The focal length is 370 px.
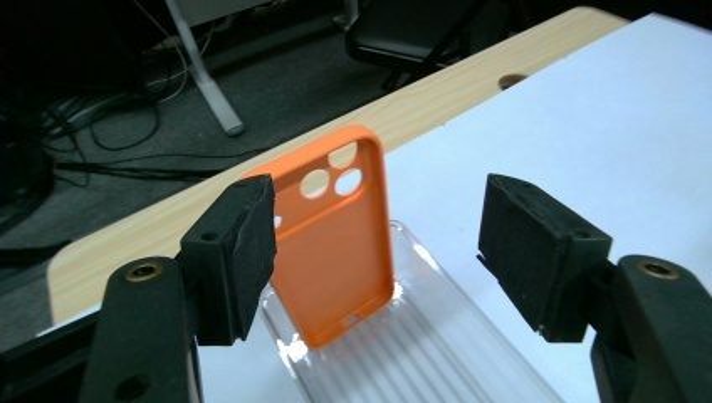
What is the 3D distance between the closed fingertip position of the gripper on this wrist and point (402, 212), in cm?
21.5

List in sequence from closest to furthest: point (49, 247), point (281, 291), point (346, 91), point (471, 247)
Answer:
point (281, 291) < point (471, 247) < point (49, 247) < point (346, 91)

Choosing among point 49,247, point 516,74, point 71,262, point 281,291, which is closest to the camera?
point 281,291

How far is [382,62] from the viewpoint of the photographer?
932 millimetres

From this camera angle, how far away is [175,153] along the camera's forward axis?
1310mm

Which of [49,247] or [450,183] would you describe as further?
[49,247]

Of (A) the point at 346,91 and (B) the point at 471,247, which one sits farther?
(A) the point at 346,91

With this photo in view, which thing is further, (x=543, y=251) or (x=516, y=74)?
(x=516, y=74)

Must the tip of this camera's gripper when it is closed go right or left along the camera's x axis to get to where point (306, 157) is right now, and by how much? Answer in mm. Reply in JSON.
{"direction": "left", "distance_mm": 32}

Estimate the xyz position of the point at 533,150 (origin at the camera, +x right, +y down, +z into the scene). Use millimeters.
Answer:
(177, -52, 363)

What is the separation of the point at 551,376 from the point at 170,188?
48.91 inches

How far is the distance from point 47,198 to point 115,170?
0.22m

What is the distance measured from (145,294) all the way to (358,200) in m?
0.14

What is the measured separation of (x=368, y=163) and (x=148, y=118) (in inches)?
60.17

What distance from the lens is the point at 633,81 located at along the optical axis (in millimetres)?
422

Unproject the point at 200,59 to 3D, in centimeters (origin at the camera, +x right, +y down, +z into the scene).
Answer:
(-61.8, -56.7, 144.4)

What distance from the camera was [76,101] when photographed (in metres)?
1.51

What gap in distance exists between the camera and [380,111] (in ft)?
1.45

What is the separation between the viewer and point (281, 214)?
0.583 feet

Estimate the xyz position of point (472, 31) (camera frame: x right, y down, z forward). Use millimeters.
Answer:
(275, -403, 855)

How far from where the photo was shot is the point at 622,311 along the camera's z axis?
2.54 inches

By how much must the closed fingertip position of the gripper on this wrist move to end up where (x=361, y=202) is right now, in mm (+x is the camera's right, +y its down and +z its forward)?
(-7, -2, 89)

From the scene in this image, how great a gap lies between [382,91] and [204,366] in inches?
53.37

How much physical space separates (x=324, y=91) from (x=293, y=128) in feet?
0.80

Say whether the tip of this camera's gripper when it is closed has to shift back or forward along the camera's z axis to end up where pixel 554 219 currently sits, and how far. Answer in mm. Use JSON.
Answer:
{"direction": "back", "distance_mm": 32}

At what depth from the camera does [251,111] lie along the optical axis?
56.43 inches

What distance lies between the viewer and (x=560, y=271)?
0.244 ft
